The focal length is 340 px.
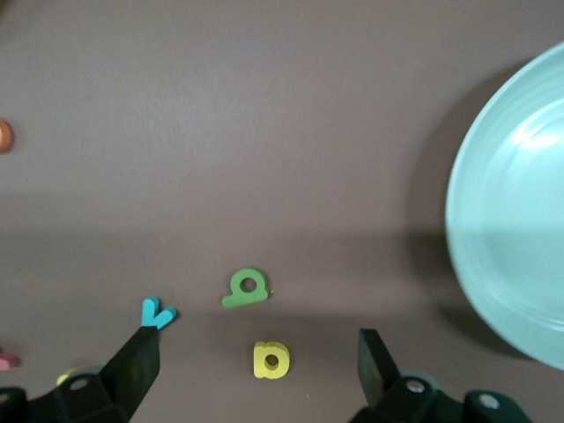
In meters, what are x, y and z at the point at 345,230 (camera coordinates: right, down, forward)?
(0.041, 0.012, 0.229)

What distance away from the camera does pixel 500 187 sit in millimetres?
210

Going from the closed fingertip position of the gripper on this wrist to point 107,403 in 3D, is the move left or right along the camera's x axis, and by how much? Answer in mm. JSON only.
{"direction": "left", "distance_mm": 41}

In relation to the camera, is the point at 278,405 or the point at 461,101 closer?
the point at 461,101

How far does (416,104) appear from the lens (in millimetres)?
217

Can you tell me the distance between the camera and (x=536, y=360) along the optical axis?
22.6 cm

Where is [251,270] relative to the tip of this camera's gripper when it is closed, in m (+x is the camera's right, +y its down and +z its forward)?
(-0.011, -0.021, 0.068)

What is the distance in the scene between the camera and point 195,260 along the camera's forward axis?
241mm

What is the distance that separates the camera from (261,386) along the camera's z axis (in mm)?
247

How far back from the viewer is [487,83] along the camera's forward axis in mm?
212

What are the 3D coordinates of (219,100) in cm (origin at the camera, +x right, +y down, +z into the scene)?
(-4.3, -7.6, 22.8)

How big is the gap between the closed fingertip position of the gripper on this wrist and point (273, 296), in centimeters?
7.5

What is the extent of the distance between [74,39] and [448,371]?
1.130 ft

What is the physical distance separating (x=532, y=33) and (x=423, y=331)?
0.20m

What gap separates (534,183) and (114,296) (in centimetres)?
29.4

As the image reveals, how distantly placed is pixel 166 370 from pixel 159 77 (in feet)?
0.69

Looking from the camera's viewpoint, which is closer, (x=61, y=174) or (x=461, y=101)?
(x=461, y=101)

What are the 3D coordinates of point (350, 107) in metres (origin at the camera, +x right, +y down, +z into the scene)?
(0.043, -0.069, 0.221)

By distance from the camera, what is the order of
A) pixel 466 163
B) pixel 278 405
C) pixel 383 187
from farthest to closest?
1. pixel 278 405
2. pixel 383 187
3. pixel 466 163

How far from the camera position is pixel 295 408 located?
0.806 feet

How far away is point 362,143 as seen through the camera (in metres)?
0.22

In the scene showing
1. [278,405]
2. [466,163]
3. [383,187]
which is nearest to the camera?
[466,163]

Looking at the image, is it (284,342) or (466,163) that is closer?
(466,163)

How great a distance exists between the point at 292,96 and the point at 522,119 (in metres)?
0.14

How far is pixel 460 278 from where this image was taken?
200 millimetres

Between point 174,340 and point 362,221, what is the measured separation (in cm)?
16.1

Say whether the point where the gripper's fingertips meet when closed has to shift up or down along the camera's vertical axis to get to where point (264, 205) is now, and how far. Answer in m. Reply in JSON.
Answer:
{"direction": "up", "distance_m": 0.065}
